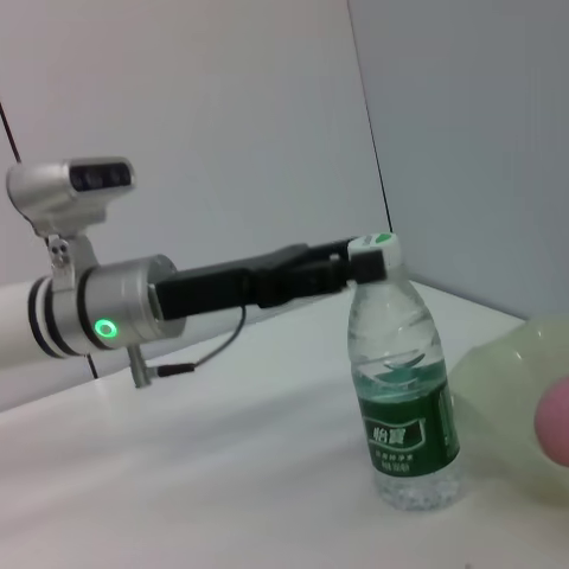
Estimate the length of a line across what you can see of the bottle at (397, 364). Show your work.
Real span ≈ 18.0 cm
Endpoints: (372, 236), (426, 509)
Apparent span = sqrt((426 - 372)^2 + (509 - 236)^2) = 278 px
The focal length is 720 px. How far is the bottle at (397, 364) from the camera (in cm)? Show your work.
Distance from the camera = focal length * real span / apparent span = 720 * 18.0 / 278 = 46.6 cm
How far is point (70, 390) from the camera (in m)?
0.787
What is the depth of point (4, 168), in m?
0.724
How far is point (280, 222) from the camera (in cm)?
87.3
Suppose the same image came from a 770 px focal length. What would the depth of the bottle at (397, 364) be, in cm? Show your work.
Distance from the camera = focal length * real span / apparent span = 770 * 18.0 / 278 = 49.9 cm
